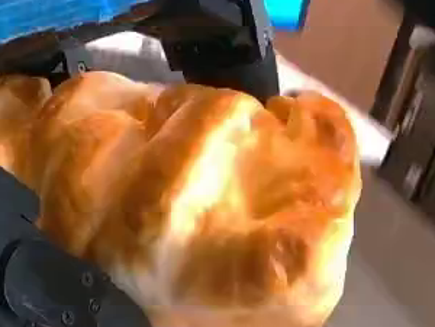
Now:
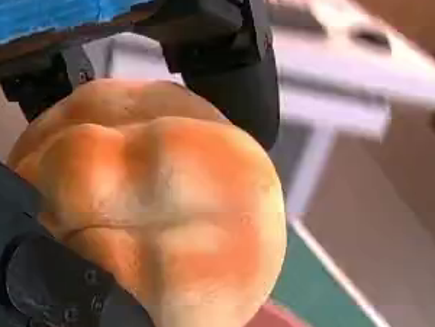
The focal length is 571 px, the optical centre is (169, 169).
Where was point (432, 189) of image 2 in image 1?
[378, 236]
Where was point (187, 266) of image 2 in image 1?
out of view
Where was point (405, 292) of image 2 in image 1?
out of view
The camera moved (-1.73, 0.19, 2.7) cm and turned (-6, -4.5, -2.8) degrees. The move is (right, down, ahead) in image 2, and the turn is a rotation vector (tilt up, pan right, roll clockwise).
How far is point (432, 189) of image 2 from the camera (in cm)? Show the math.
Same point in image 1: (378, 236)
Lens distortion: small
Without the rotation = (378, 236) rotated by (6, 4.5, 2.8) degrees = (426, 189)
Parallax in x = 426 - 432 = -6 px, too small to triangulate
Depth ≈ 268.0 cm
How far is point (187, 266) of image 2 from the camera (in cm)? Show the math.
Same point in image 1: out of view, so can't triangulate
Depth ≈ 11.0 cm
